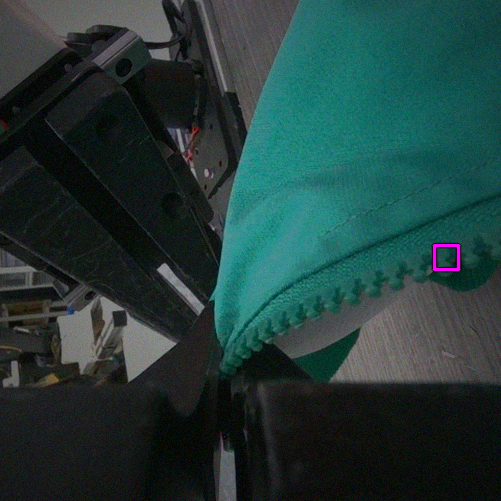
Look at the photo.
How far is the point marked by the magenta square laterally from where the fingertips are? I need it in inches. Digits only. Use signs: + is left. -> -1.7
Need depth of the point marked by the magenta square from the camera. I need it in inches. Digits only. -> 3.4
